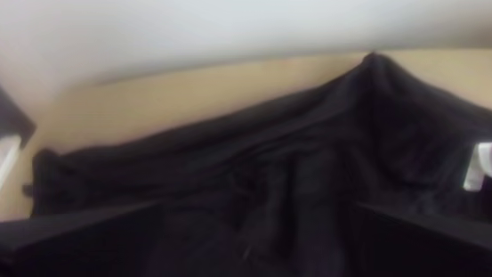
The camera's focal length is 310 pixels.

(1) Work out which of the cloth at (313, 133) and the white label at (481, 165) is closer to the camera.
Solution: The white label is closer to the camera.
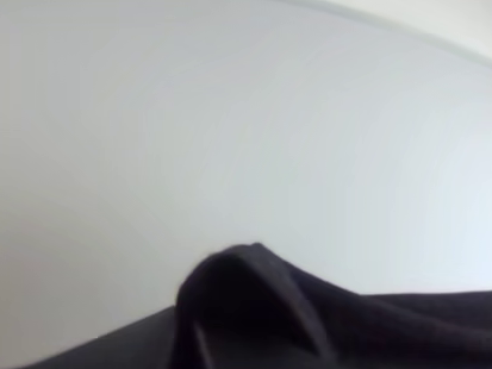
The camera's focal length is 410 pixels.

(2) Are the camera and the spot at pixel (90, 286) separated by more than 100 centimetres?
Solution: nope
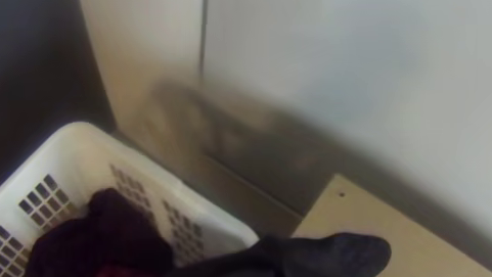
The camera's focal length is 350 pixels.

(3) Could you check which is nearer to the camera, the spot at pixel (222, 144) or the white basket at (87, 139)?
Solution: That would be the white basket at (87, 139).
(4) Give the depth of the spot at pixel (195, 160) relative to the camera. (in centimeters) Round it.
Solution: 109 centimetres.
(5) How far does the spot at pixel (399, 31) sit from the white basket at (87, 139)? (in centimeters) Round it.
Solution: Estimated: 51 centimetres.
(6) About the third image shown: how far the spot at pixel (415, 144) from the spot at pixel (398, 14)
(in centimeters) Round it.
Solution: About 22 centimetres, straight-line.
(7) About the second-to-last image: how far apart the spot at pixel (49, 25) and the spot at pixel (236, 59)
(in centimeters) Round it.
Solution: Roughly 43 centimetres in a straight line.
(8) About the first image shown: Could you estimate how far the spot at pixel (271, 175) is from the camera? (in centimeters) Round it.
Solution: I'd estimate 27 centimetres.
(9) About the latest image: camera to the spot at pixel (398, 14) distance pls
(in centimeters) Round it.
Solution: Approximately 42 centimetres.
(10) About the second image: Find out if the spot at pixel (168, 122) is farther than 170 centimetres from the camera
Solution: nope
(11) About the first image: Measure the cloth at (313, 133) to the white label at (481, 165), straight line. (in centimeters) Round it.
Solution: The distance is about 16 centimetres.
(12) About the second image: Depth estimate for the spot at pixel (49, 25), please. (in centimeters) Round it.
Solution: About 81 centimetres from the camera.
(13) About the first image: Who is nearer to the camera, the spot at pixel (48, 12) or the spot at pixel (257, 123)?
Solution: It looks like the spot at pixel (257, 123) is nearer.
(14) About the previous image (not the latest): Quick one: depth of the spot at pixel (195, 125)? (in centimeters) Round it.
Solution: Roughly 81 centimetres.
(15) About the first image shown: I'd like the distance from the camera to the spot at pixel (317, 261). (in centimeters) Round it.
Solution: 21 centimetres from the camera.
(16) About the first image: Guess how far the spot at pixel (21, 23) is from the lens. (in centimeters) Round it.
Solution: The depth is 71 centimetres.
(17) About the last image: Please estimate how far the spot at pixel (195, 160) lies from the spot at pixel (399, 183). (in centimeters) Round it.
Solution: They're about 66 centimetres apart.
